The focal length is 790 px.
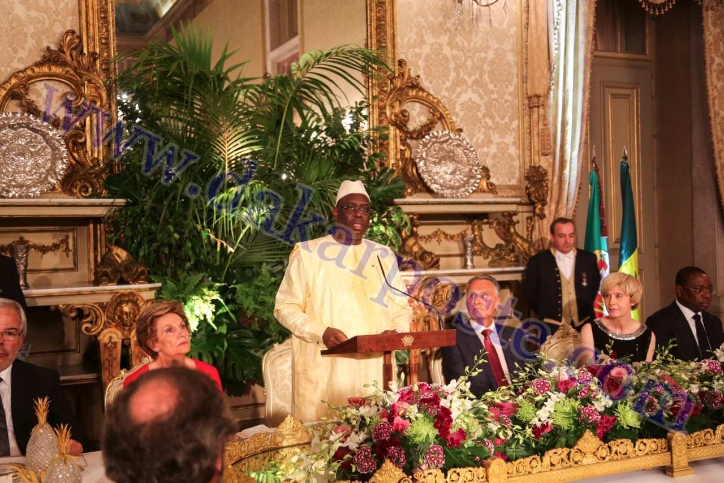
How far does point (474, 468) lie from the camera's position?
220 cm

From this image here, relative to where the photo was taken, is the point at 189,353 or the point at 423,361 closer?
the point at 189,353

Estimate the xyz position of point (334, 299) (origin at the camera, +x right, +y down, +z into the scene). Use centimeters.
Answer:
(-12, 25, 342)

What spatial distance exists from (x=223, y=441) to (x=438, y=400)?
3.98ft

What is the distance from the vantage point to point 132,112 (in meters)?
5.26

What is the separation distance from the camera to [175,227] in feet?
16.7

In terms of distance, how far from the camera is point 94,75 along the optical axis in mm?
5547

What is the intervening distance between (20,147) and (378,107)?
2.72 m

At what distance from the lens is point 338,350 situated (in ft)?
8.89

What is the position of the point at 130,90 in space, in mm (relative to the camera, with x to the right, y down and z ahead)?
(-1580, -1028, 5383)

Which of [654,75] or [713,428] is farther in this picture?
[654,75]

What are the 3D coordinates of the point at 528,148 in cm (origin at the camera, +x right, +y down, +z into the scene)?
(149, -83, 706)

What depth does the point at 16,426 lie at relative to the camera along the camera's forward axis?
9.53ft

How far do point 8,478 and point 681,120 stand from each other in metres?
7.24

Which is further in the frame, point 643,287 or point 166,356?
point 643,287

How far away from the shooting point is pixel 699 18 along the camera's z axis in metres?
7.59

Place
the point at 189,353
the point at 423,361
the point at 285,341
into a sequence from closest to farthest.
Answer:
the point at 285,341 → the point at 189,353 → the point at 423,361

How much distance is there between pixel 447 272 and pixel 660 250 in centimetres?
318

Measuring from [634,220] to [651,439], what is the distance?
4.32 meters

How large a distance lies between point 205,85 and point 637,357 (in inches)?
123

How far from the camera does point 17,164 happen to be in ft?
16.9

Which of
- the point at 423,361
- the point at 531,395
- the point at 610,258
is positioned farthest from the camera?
the point at 610,258

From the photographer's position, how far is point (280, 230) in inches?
204
